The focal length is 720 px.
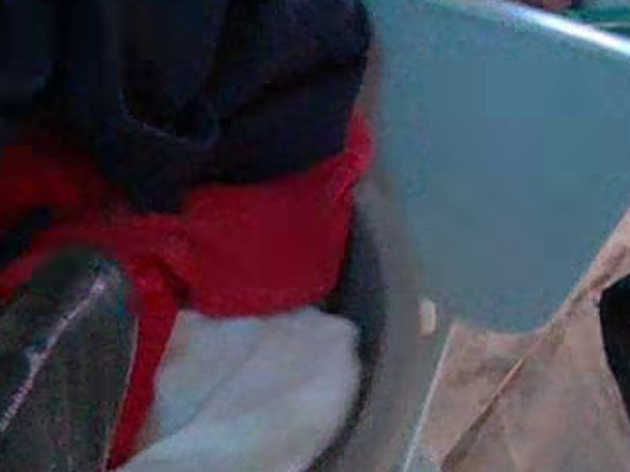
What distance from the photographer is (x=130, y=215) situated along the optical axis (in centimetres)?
29.8

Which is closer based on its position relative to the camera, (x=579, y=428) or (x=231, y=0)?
(x=231, y=0)

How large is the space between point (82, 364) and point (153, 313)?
20.0cm

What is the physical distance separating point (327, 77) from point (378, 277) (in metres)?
0.098

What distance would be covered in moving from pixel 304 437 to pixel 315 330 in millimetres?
61

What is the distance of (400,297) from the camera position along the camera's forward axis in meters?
0.280

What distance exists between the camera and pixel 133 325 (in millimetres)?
102

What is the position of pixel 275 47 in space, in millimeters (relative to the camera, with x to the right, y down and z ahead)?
(-17, -80, 310)

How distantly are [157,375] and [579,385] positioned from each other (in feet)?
2.814

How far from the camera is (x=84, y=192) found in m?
0.298

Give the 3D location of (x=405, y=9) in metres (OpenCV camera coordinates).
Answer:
(0.045, -0.113, 0.363)

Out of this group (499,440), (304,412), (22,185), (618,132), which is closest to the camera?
(304,412)

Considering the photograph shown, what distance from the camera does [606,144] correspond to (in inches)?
14.05

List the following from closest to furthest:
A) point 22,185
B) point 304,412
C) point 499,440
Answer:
1. point 304,412
2. point 22,185
3. point 499,440

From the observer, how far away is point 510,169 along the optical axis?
0.383m

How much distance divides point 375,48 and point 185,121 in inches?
5.01

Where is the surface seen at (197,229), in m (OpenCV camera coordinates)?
(-0.049, -0.002, 0.299)

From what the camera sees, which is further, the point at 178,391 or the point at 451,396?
the point at 451,396

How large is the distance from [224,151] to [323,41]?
0.229 feet

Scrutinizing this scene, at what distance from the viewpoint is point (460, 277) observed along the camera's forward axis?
43.2 centimetres

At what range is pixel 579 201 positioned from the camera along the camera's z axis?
37.6cm

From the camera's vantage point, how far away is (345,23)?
0.334m

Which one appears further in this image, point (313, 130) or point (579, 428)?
point (579, 428)
